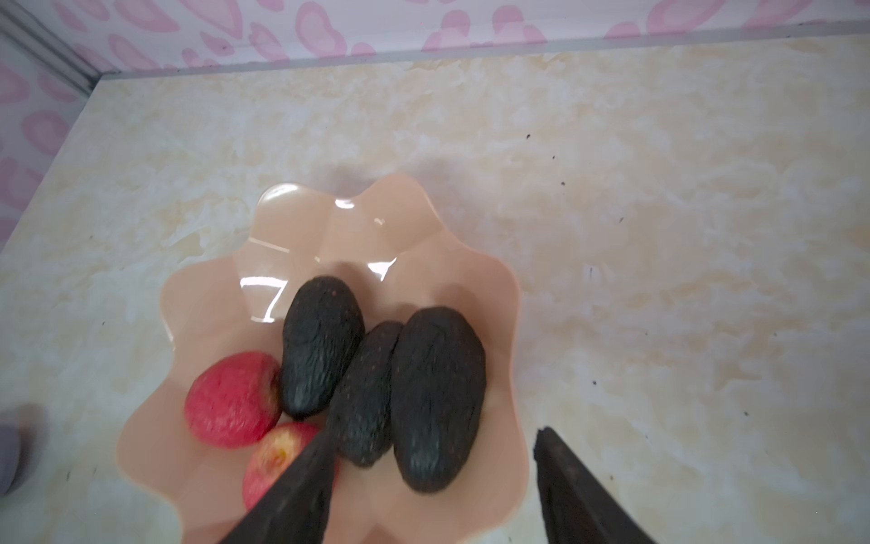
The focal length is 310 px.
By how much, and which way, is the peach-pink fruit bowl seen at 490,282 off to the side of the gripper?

Approximately 37 millimetres to the right.

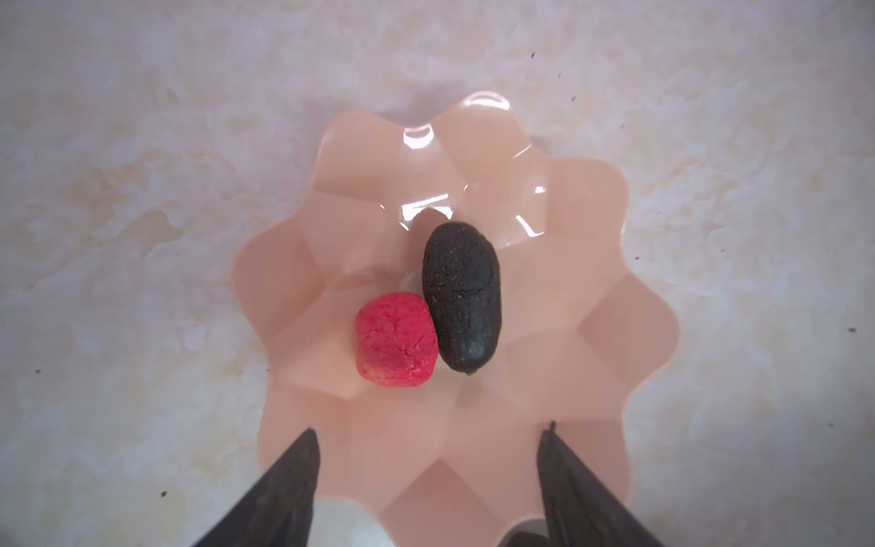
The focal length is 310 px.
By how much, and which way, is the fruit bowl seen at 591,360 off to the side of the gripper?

Approximately 112 millimetres to the right.

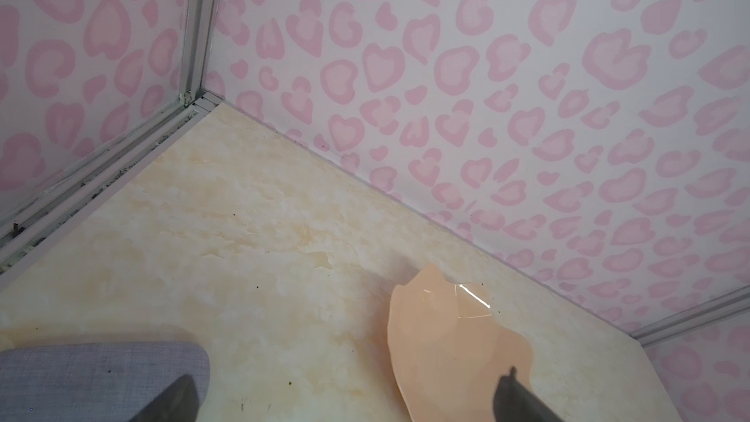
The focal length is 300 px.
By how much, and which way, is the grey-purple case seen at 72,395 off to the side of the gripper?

Approximately 191 millimetres to the left.

